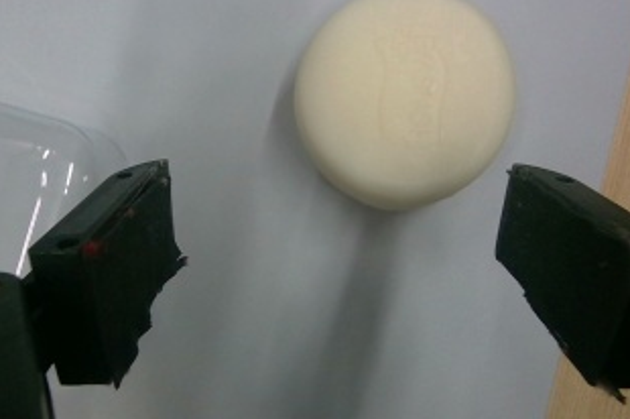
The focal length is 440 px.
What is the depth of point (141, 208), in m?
0.083
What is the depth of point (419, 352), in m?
0.154
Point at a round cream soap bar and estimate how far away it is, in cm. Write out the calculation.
Pixel: (405, 88)
Opposite edges: (295, 98), (513, 98)
Size in the image = 513 - 295 = 218 px
Actual size ~ 6.1 cm
Distance = focal length * actual size / size in the image = 440 * 6.1 / 218 = 12.3 cm
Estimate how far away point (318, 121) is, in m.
0.126
